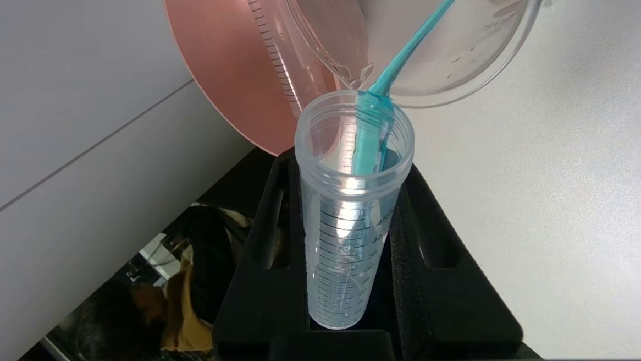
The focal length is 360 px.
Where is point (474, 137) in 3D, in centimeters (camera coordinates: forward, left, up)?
(24.8, -10.7, 3.0)

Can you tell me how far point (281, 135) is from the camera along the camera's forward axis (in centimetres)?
27.6

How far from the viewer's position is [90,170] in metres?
0.381

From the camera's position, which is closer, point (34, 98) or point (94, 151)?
point (34, 98)

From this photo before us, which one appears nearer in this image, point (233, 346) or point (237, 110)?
point (233, 346)

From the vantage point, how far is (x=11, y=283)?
0.400 m

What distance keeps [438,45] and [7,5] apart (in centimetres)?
26.9

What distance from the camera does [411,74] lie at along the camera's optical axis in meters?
0.248

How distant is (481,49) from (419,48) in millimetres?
41

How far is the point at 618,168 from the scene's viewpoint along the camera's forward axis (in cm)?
20.0

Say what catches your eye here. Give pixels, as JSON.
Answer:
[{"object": "clear graduated tube", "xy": [274, 48]}, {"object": "thin blue stream", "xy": [411, 48]}, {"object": "container", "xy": [477, 58]}]

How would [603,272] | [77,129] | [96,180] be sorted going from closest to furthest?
[603,272] → [77,129] → [96,180]

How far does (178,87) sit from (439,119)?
1.000ft

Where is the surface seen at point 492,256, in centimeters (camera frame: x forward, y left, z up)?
(32.3, -15.5, -6.8)

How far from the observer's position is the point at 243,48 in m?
0.279

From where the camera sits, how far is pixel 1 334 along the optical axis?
462 millimetres

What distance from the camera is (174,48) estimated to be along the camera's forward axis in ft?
1.187

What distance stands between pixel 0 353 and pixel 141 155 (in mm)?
360
